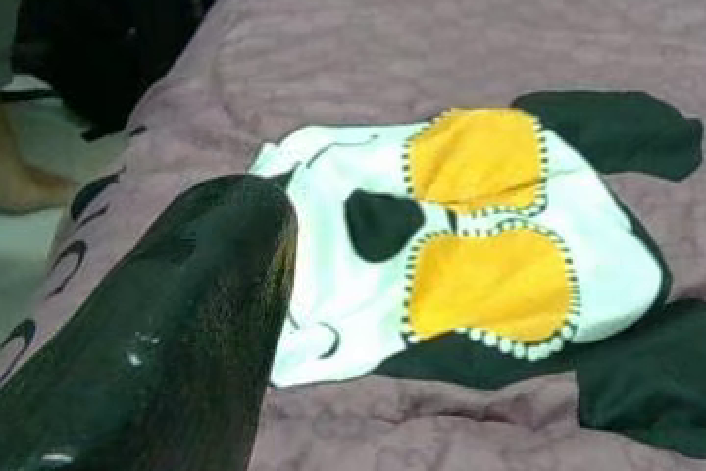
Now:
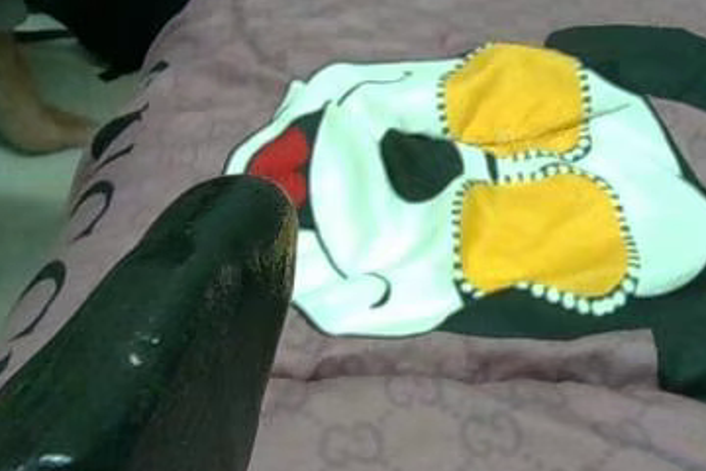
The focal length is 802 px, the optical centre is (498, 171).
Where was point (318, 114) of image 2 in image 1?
[287, 175]
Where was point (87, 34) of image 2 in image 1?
[71, 94]
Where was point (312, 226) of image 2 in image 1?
hidden
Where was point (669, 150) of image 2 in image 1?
[620, 206]
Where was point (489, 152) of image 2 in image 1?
[450, 209]
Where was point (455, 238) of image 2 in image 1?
[407, 291]
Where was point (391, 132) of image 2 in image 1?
[356, 192]
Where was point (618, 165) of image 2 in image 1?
[571, 221]
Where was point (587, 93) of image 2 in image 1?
[545, 154]
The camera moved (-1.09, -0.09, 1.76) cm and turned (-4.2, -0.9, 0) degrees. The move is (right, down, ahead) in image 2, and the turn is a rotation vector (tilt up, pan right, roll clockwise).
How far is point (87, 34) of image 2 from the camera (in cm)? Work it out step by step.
Match in image 1: (71, 94)
Lens distortion: small
Corrected for the turn = (71, 94) rotated by (4.2, 0.9, 0) degrees = (83, 35)
Parallax in x = 83 - 87 = -4 px, too small to triangulate
Depth by eye ≈ 101.4 cm
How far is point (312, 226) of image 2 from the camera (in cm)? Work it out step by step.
Match in image 1: hidden, so can't triangulate
Depth by eye ≈ 28.7 cm
